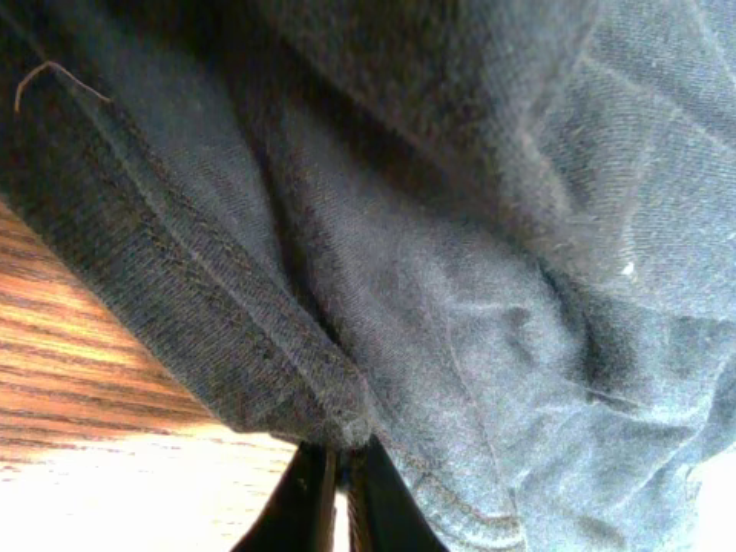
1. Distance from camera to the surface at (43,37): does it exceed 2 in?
yes
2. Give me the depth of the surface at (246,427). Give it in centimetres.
about 9.2 cm
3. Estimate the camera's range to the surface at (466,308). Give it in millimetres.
about 108 mm
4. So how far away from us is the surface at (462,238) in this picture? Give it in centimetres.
about 10.0 cm
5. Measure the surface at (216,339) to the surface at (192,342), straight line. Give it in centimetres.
about 0.4 cm
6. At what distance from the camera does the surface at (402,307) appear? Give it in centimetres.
about 10.0 cm
